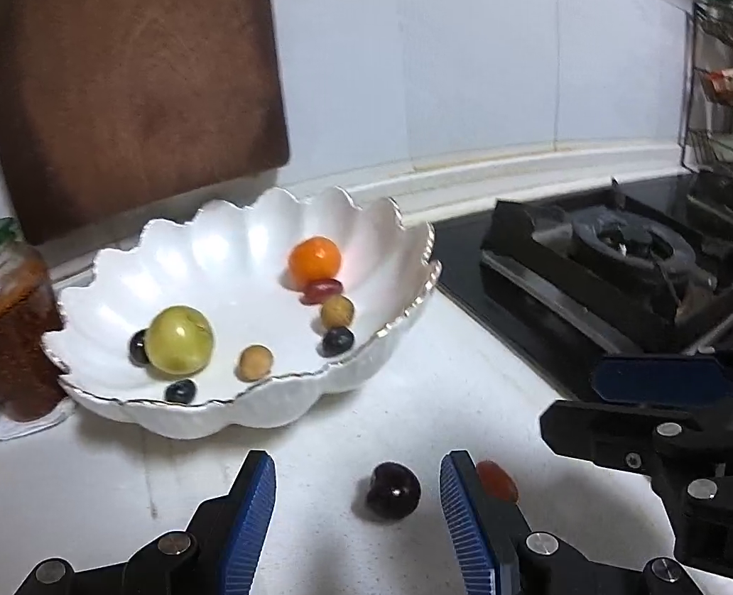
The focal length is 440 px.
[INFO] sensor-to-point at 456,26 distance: 434 mm
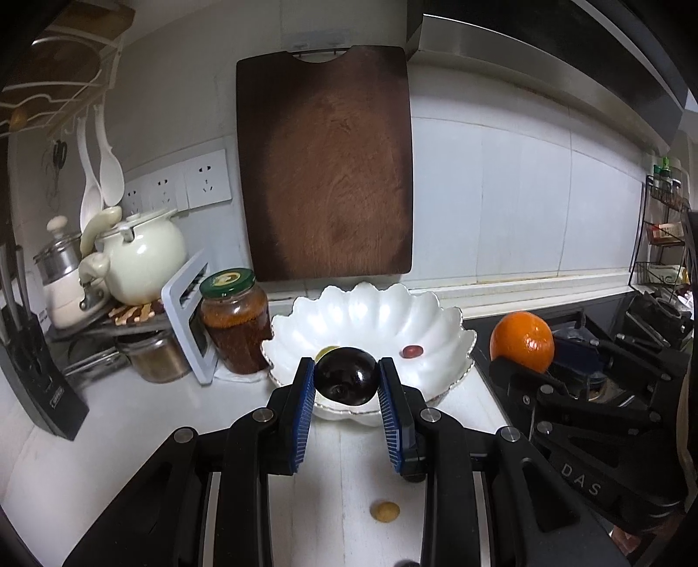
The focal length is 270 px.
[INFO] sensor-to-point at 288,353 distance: 371 mm
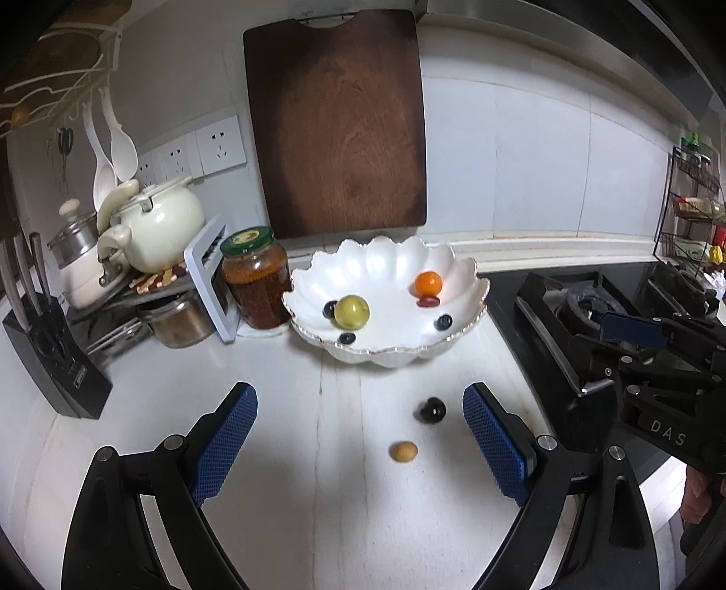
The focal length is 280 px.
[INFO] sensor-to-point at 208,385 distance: 343 mm
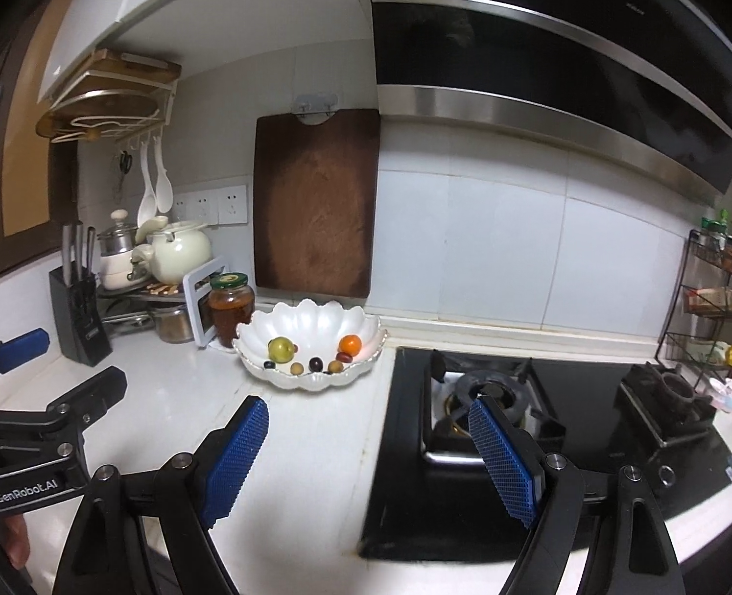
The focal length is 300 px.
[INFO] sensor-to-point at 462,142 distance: 515 mm
